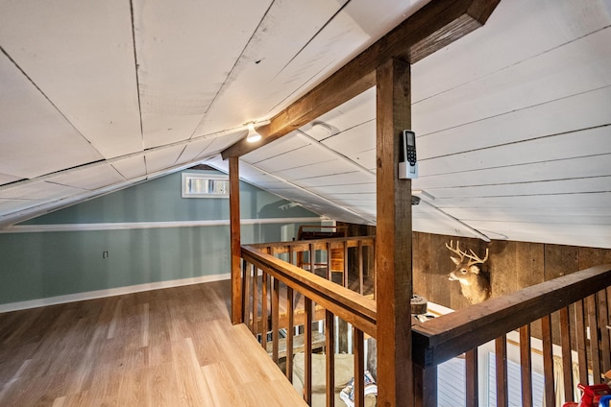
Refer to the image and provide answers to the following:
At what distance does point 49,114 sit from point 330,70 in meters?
0.88

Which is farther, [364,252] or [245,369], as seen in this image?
[364,252]

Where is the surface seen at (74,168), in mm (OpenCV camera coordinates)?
(-1005, -153, 1191)

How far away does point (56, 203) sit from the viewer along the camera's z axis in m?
2.49

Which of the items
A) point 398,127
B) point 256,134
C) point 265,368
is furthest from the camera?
point 265,368

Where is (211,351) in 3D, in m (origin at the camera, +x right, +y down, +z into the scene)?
(-0.76, 1.21, 2.24)

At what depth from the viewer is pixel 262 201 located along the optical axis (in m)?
4.92

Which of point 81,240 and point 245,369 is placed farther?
point 81,240

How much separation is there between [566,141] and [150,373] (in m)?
2.77

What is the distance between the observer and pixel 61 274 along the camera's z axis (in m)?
3.47

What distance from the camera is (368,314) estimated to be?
104 cm

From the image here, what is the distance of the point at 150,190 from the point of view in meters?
4.04

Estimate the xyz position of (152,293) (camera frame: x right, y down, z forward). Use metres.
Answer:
(-2.16, 1.27, 3.86)

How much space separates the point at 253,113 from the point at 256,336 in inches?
80.6

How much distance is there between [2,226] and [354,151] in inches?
144

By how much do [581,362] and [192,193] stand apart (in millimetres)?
4455

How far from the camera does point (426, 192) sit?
217 cm

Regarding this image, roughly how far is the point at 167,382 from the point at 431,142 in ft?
7.48

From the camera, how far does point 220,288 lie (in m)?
4.05

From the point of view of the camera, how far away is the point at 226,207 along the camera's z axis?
181 inches

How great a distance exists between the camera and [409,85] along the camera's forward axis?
0.88 meters

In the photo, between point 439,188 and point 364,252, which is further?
point 364,252

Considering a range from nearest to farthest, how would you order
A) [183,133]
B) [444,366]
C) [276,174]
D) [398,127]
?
[398,127], [183,133], [276,174], [444,366]
